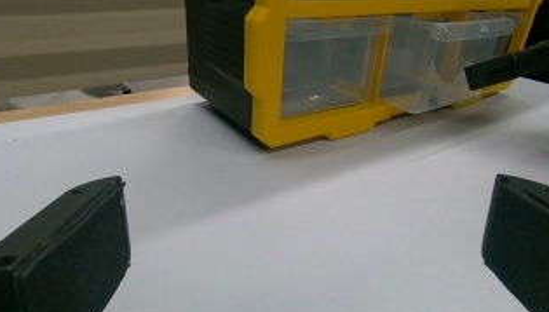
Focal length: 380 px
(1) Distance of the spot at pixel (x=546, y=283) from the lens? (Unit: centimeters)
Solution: 7.4
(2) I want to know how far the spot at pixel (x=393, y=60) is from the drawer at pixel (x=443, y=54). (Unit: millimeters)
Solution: 43
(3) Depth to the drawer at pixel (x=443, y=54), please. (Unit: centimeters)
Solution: 33.5
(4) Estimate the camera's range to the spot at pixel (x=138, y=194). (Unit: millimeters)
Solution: 261
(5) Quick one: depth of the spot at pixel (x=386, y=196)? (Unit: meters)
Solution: 0.278
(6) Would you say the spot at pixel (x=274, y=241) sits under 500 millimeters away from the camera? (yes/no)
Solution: Yes
